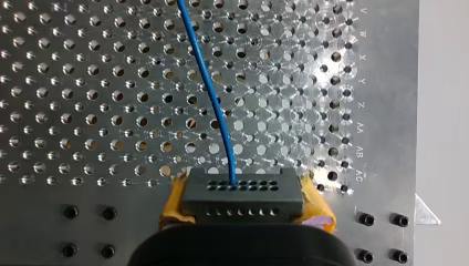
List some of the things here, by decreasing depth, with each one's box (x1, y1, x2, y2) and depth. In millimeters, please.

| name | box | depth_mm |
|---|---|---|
| white triangular piece | [414, 194, 441, 225] | 301 |
| black screw | [358, 213, 375, 226] | 281 |
| black screw | [392, 214, 409, 227] | 280 |
| black screw | [102, 206, 117, 221] | 270 |
| black screw | [101, 245, 115, 258] | 270 |
| black screw | [64, 205, 80, 219] | 269 |
| black screw | [62, 243, 77, 257] | 268 |

